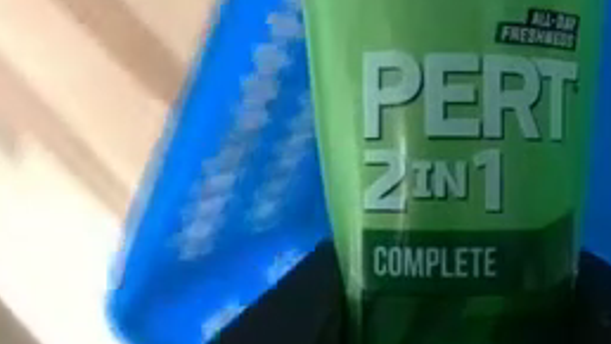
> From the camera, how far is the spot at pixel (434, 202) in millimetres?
80 mm
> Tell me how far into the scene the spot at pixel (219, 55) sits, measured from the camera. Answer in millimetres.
143 mm
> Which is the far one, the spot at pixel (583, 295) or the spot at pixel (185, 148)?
the spot at pixel (185, 148)
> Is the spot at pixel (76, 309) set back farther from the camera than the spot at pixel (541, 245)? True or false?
true
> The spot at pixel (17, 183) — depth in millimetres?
259 mm
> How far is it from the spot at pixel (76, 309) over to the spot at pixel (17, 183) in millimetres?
45 mm
